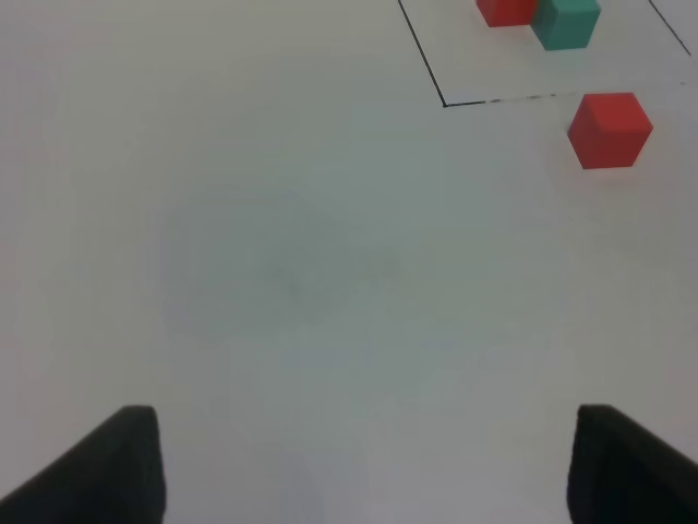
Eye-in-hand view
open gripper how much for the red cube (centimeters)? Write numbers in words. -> six centimetres
